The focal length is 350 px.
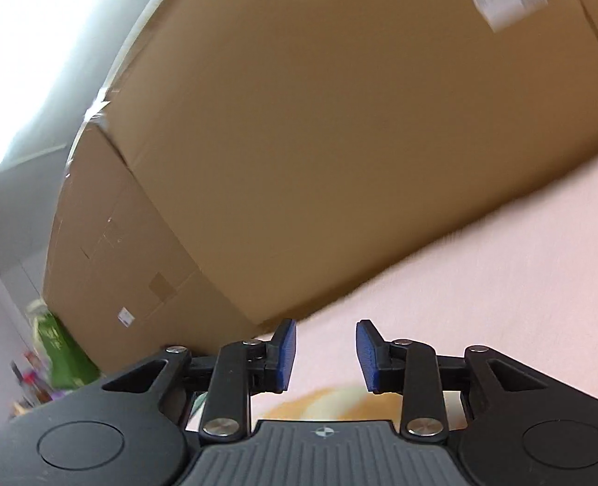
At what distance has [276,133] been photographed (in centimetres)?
39.3

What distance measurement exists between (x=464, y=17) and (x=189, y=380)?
342 mm

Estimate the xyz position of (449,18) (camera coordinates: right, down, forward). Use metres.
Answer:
(0.135, -0.211, 0.252)

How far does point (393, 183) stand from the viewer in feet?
1.14

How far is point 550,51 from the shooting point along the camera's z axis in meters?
0.21

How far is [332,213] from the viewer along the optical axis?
1.309 feet

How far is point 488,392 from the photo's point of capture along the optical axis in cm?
6.2

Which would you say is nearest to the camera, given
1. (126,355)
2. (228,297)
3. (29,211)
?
(228,297)

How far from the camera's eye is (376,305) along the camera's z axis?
35.0 cm

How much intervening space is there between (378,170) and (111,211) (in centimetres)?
48.8

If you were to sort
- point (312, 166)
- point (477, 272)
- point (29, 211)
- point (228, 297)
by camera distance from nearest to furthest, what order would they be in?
point (477, 272)
point (312, 166)
point (228, 297)
point (29, 211)

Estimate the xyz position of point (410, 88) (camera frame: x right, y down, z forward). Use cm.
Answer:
(10.5, -15.0, 29.9)

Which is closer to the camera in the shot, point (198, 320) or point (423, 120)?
point (423, 120)

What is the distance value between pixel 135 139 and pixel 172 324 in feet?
1.21

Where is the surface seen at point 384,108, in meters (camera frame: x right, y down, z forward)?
(0.083, -0.135, 0.320)

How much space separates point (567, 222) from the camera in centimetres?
21.0

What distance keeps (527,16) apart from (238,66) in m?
0.32

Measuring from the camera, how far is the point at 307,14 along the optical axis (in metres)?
0.32

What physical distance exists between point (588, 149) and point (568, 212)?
0.08m

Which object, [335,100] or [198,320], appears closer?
[335,100]

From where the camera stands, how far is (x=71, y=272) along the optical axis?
770 mm

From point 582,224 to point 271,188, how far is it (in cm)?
34.0

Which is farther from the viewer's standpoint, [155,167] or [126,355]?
[126,355]
